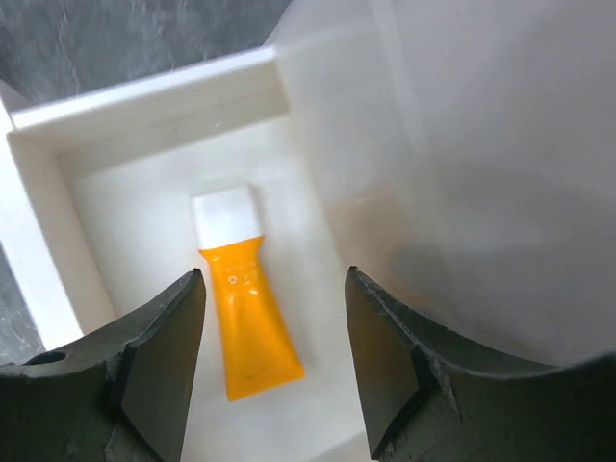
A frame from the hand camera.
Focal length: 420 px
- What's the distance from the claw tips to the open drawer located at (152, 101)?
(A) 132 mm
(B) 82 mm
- B
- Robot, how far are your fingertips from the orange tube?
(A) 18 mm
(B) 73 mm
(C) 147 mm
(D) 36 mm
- B
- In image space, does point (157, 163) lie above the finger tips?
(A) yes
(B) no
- A
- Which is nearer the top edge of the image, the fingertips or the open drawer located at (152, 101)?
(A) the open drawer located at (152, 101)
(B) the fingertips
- A
